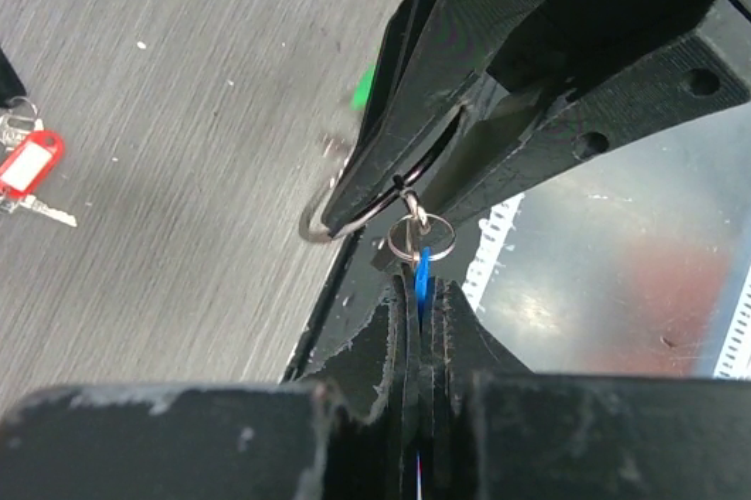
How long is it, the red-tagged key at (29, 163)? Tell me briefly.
From one end to the other, the red-tagged key at (29, 163) is roughly 4.8 cm.

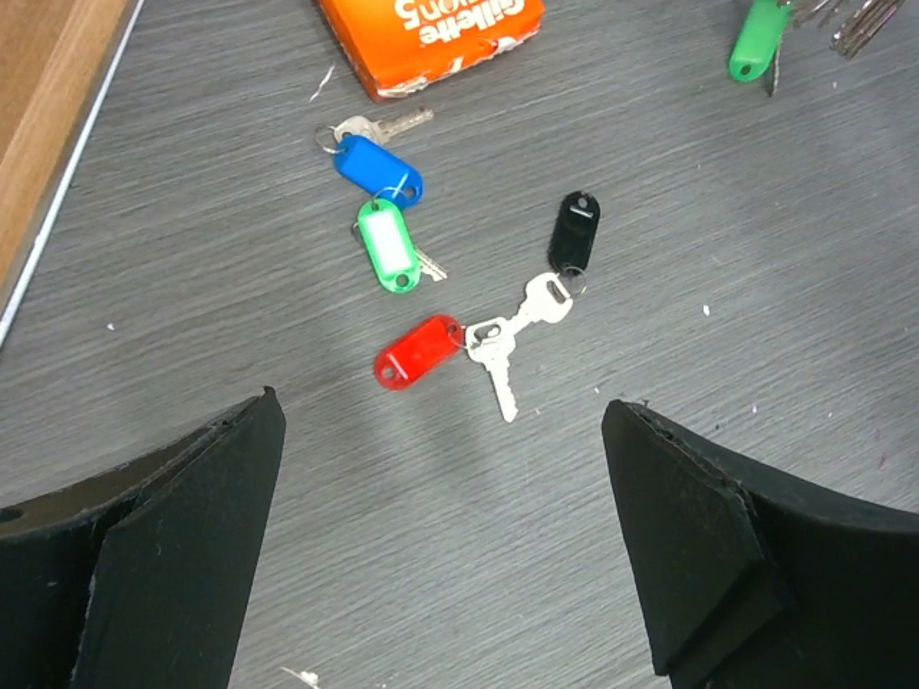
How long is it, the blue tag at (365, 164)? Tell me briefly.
From one end to the other, the blue tag at (365, 164) is roughly 4.7 cm.

